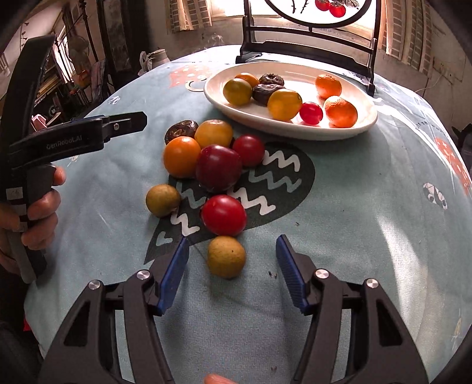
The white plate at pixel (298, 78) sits 281 millimeters from the camera.
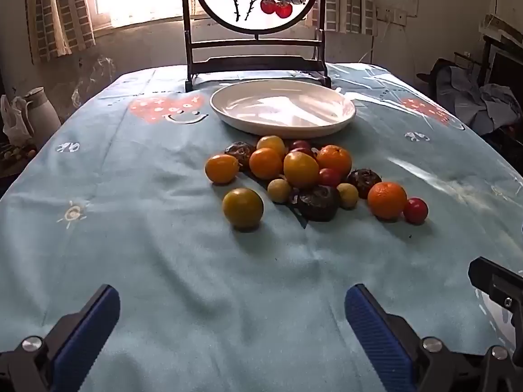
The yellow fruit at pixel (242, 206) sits 257 millimeters from the camera.
